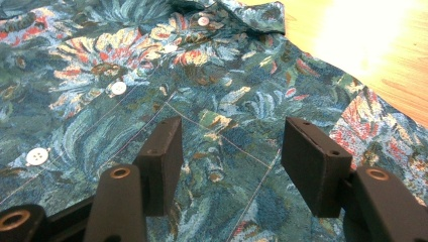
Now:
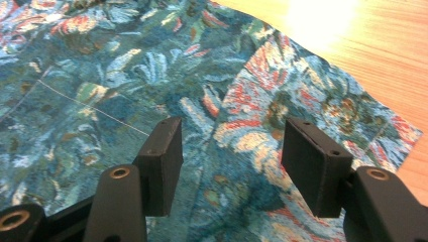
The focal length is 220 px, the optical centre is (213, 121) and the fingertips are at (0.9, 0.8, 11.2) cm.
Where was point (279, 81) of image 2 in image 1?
[371, 132]
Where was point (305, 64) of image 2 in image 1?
[393, 119]
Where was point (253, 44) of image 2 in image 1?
[348, 97]
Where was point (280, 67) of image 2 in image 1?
[370, 119]
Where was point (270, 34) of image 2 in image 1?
[360, 89]
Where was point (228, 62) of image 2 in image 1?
[330, 110]
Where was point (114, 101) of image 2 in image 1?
[235, 130]
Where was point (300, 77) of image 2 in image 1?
[390, 131]
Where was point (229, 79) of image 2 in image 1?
[331, 125]
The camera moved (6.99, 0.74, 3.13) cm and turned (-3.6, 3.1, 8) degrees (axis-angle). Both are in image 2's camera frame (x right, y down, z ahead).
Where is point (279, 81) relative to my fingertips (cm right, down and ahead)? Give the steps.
Match in image 1: (371, 132)
Lens distortion: small
With the camera's turn undone = (371, 132) rotated by (3.6, -3.1, -8) degrees = (353, 98)
Shift in x = 353 − 279 = 74 px
Pixels from centre = 353 − 213 = 140 px
Depth = (focal length × move right − pixels from centre × move ahead) ÷ shift = (220 × 6.99 − 140 × 3.13) ÷ 74 = (1537.8 − 438.2) ÷ 74 = 1099.6 ÷ 74 = 14.9 cm
Right of the camera = (x − centre x) × depth ÷ focal length = (279 − 213) × 14.9 ÷ 220 = 4.5 cm
Down from the camera = (y − centre y) × depth ÷ focal length = (81 − 121) × 14.9 ÷ 220 = -2.7 cm
Offset = (right, down, depth) − fingertips = (4.5, -2.7, 14.9) − (0.9, 0.8, 11.2) = (3.6, -3.5, 3.7) cm
Between the fingers? no
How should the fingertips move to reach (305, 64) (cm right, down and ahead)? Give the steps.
Match in image 1: (393, 119)
Lens distortion: small
With the camera's turn undone = (393, 119) rotated by (3.6, -3.1, -8) degrees = (372, 82)
Shift in x = 372 − 305 = 67 px
Pixels from centre = 372 − 213 = 159 px
Depth = (focal length × move right − pixels from centre × move ahead) ÷ shift = (220 × 6.99 − 159 × 3.13) ÷ 67 = (1537.8 − 497.67) ÷ 67 = 1040.13 ÷ 67 = 15.5 cm
Right of the camera = (x − centre x) × depth ÷ focal length = (305 − 213) × 15.5 ÷ 220 = 6.5 cm
Down from the camera = (y − centre y) × depth ÷ focal length = (64 − 121) × 15.5 ÷ 220 = -4.0 cm
Offset = (right, down, depth) − fingertips = (6.5, -4.0, 15.5) − (0.9, 0.8, 11.2) = (5.6, -4.8, 4.3) cm
Between the fingers? no
